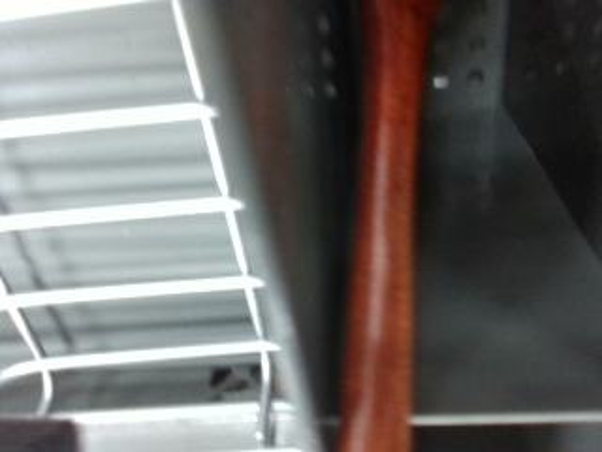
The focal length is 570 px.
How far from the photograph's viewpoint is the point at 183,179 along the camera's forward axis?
0.620 feet

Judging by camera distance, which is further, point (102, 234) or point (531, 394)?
point (102, 234)

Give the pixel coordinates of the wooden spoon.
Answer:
[382,245]

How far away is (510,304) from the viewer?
92mm

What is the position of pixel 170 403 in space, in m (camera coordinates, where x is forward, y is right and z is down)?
(0.219, -0.053, 0.068)

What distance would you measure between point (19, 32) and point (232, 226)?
8.2 centimetres

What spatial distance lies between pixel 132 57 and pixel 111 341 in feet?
0.397

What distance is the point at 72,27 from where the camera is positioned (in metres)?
0.162

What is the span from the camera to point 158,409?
8.49 inches

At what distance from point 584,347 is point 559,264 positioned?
0.74 inches

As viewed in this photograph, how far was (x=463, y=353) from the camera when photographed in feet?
0.280

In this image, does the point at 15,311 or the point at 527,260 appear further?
the point at 15,311

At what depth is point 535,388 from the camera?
0.258ft

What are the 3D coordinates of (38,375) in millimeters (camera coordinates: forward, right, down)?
(239, -112, 62)

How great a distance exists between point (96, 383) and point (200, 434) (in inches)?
2.16

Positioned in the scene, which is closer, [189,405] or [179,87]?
[179,87]

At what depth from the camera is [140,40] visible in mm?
163

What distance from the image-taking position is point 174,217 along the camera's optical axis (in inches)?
7.82
